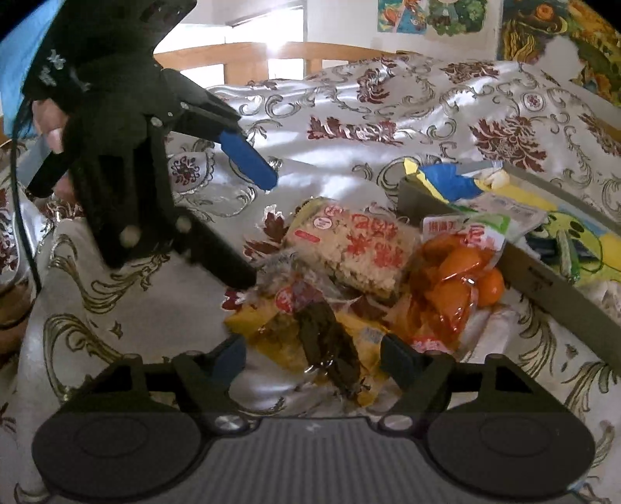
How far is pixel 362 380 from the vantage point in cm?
14.3

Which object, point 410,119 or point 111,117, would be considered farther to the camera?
point 410,119

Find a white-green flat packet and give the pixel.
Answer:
(505, 209)

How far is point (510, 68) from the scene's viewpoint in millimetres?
484

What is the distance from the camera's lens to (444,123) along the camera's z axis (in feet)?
1.545

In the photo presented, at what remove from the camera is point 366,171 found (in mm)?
356

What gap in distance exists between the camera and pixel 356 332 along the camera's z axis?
0.176m

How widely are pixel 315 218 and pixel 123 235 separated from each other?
179 mm

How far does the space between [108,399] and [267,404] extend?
0.356 feet

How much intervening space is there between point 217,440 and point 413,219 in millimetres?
271

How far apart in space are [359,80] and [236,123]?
0.460 m

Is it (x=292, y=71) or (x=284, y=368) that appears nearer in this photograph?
(x=284, y=368)

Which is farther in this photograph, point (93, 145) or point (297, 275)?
point (297, 275)

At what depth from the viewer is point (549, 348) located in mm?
147

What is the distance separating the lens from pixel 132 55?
4.05 inches

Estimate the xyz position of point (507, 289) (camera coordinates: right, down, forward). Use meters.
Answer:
(0.158, 0.016, 0.198)

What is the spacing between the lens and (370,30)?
38.93 inches

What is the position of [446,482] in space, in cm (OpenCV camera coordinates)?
(2.3, 3.7, 3.5)
